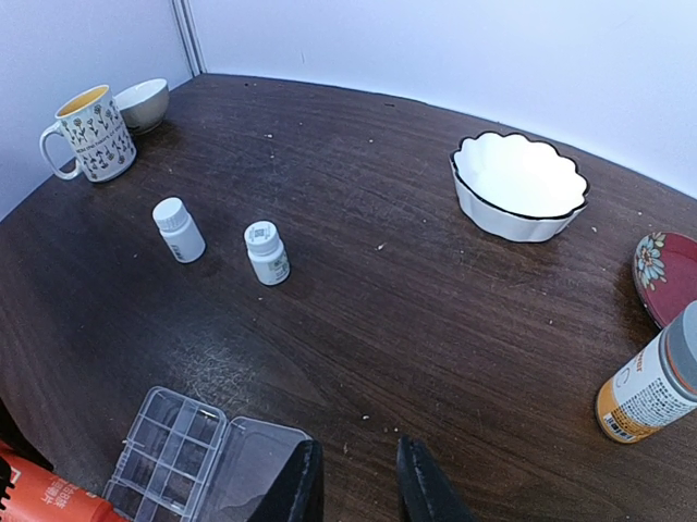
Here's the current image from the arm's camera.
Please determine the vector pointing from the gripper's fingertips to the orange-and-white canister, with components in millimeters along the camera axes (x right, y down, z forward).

(167, 18, 59)

